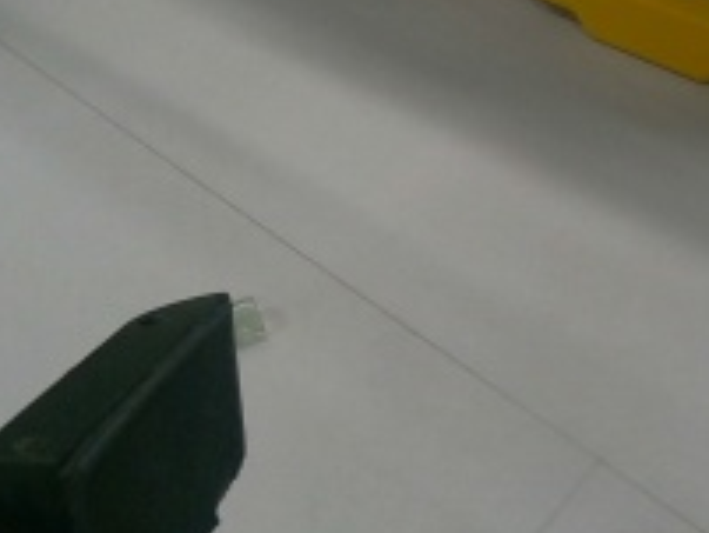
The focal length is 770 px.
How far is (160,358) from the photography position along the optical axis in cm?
8.2

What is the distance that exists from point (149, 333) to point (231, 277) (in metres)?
0.15

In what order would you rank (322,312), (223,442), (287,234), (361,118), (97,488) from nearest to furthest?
(97,488) → (223,442) → (322,312) → (287,234) → (361,118)

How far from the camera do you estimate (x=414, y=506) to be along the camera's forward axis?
0.18 m

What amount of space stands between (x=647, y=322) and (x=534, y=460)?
2.03 inches

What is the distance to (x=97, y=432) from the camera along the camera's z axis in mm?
70

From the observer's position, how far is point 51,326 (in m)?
0.24

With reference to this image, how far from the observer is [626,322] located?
0.20 m

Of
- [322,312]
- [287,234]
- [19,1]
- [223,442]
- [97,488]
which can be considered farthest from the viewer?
[19,1]

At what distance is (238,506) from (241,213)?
0.10 m

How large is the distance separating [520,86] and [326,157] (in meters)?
0.07

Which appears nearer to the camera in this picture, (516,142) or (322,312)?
(322,312)

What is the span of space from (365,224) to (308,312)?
1.43 inches

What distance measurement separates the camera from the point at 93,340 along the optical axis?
232 mm

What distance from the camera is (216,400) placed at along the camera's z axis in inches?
3.59

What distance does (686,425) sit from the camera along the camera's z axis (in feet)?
0.58

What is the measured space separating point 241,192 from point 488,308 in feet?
0.31

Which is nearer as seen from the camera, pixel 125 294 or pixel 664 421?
pixel 664 421

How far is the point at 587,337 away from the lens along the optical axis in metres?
0.20

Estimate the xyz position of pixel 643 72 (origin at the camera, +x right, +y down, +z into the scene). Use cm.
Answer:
(10.4, -7.1, 26.7)

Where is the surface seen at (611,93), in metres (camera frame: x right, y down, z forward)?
(0.091, -0.061, 0.263)

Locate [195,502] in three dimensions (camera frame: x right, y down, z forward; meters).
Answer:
(-0.017, 0.026, 0.086)

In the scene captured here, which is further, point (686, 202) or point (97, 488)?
point (686, 202)
